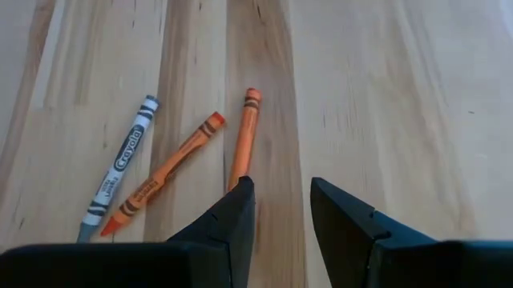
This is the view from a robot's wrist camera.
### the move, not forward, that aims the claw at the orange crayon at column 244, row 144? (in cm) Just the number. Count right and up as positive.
[-2, 0]

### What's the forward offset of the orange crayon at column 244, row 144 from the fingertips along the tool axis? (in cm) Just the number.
4

